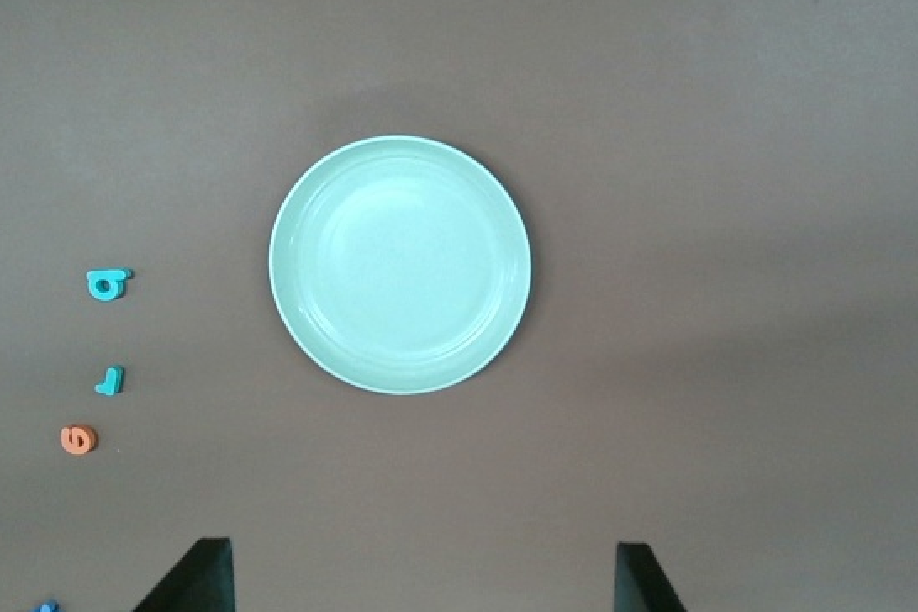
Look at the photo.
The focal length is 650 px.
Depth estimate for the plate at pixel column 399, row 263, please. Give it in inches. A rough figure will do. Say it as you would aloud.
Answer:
Twenty inches
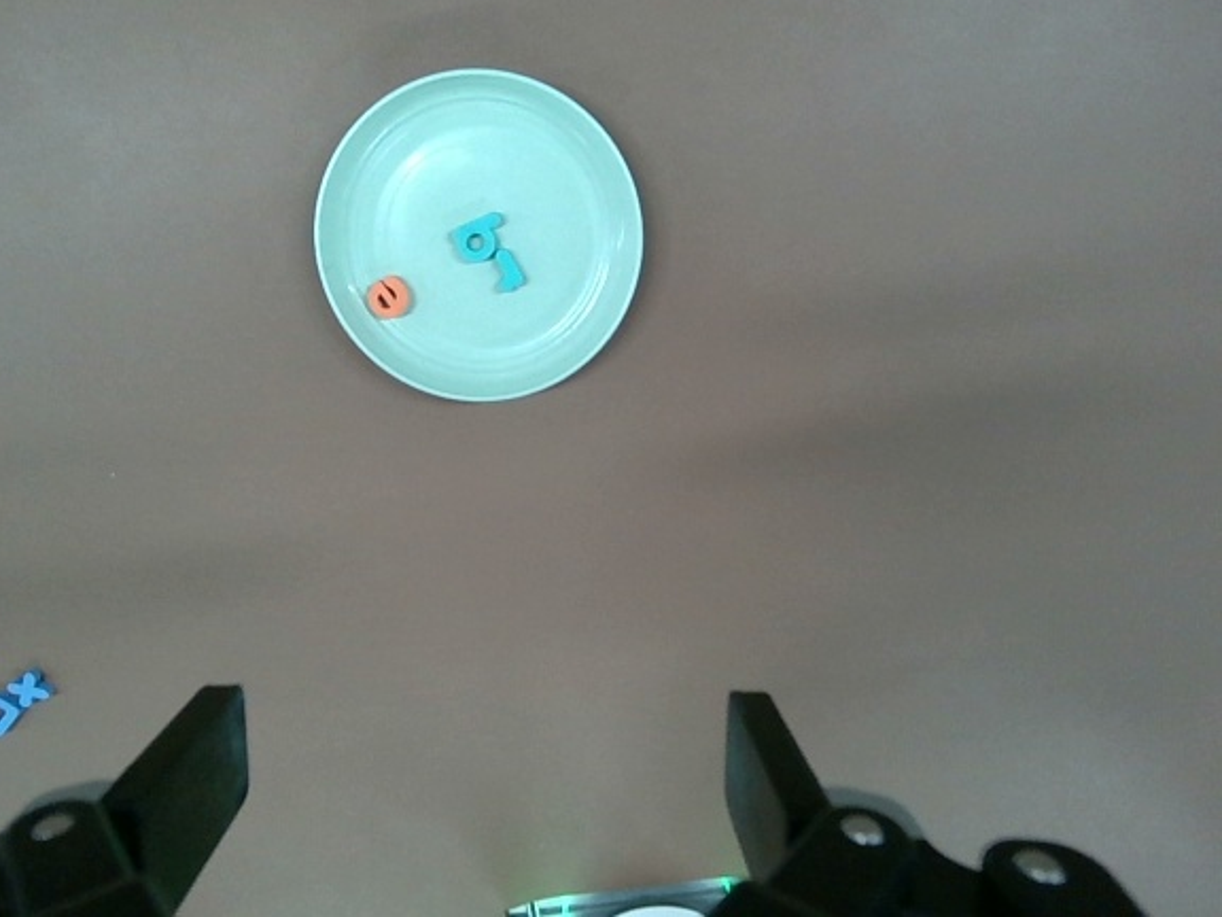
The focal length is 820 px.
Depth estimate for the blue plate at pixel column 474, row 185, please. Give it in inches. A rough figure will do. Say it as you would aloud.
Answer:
Twenty inches
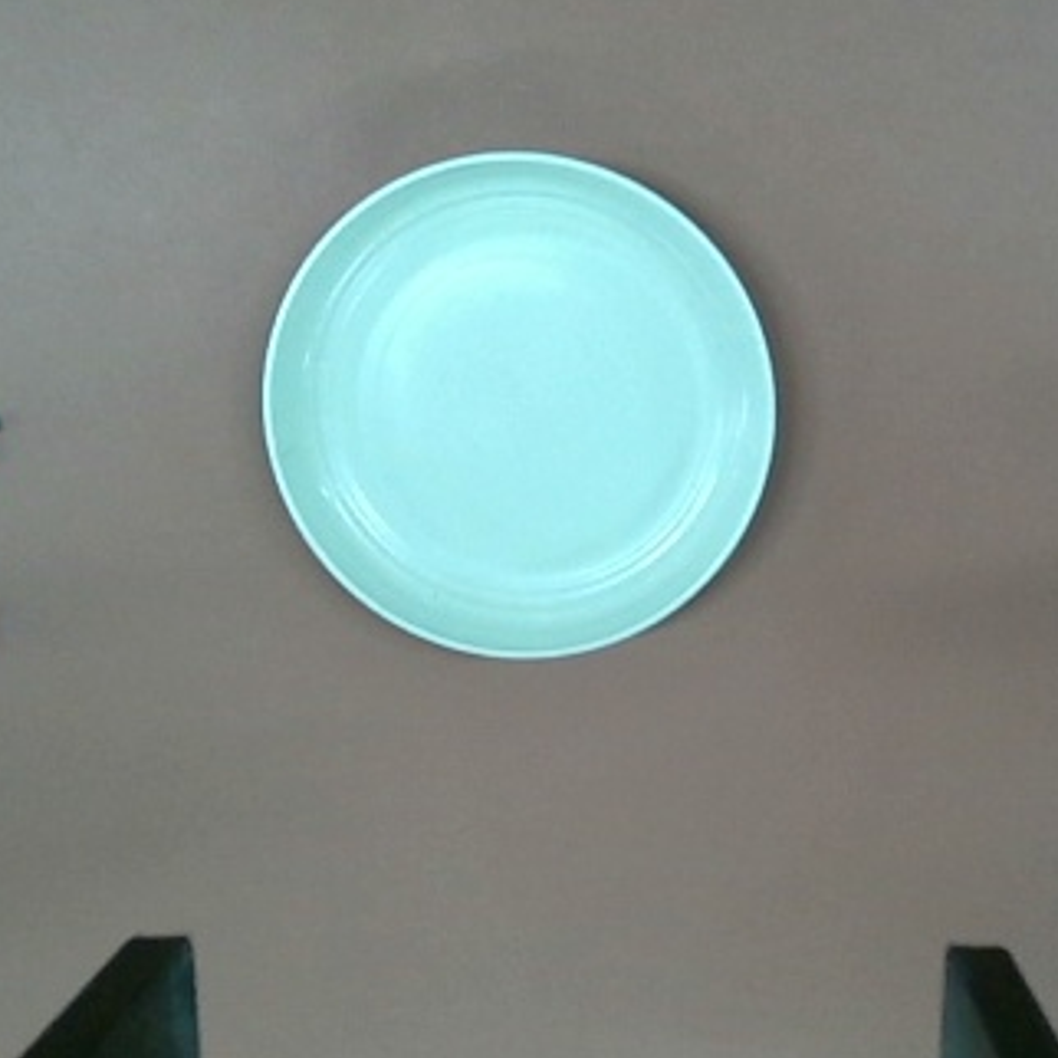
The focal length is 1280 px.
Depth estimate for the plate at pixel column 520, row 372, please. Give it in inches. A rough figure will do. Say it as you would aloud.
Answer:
Twenty inches
